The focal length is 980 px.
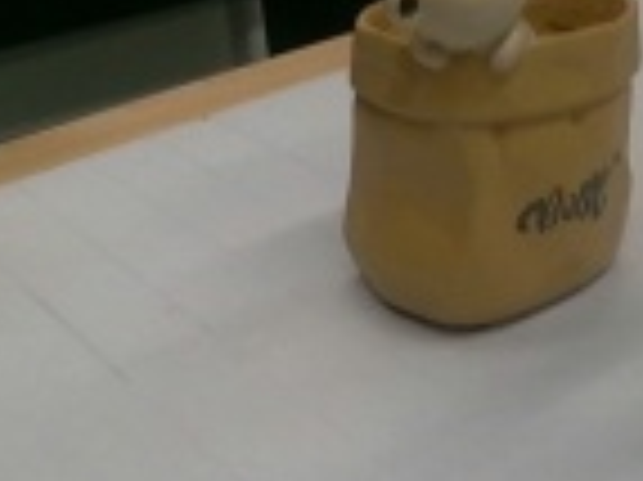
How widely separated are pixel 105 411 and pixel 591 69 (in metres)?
0.152

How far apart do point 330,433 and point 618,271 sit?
0.361 ft

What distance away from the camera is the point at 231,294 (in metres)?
0.302

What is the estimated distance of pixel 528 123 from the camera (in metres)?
0.246

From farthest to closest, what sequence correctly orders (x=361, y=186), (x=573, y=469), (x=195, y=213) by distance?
(x=195, y=213) → (x=361, y=186) → (x=573, y=469)

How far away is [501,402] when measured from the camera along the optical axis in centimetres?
24.2

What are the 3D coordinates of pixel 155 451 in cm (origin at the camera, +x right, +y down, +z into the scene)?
(-4.1, 5.2, 23.7)

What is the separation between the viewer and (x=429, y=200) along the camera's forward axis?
0.257 metres

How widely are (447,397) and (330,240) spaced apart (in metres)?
0.096

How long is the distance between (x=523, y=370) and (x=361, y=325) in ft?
0.164

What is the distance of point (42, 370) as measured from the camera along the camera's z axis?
0.900 feet

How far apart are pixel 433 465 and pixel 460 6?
10.4 centimetres

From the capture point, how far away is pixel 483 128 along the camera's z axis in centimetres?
24.5

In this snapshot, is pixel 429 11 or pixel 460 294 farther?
pixel 460 294

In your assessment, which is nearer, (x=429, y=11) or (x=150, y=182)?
(x=429, y=11)

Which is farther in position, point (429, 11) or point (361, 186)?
point (361, 186)

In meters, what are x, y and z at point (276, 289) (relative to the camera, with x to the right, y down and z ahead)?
(-0.014, 0.016, 0.303)

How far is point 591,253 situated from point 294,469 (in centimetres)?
10.8

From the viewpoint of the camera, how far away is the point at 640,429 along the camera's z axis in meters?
0.227

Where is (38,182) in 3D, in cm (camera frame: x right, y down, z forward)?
(-11.2, -2.2, 39.6)

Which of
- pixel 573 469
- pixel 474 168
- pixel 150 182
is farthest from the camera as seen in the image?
pixel 150 182

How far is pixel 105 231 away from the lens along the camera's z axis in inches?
13.81

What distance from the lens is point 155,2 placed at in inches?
71.47
